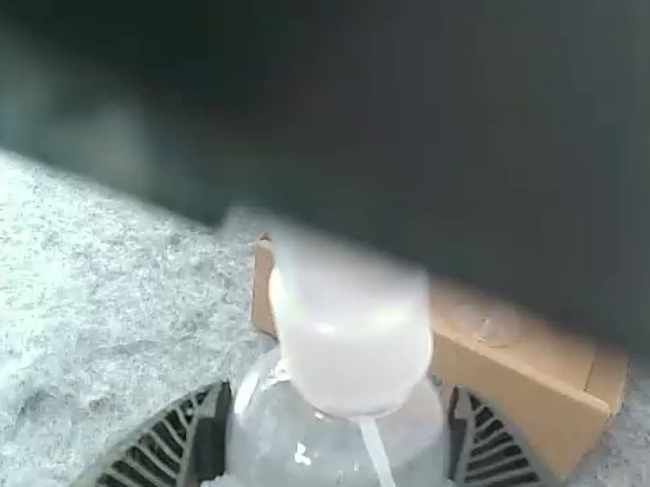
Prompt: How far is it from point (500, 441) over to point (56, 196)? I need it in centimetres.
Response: 33.6 centimetres

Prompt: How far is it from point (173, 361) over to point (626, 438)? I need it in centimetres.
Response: 20.7 centimetres

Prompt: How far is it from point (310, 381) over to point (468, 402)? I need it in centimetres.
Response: 3.7 centimetres

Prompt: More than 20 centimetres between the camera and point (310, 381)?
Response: no

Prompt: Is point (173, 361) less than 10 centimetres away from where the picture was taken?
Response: no

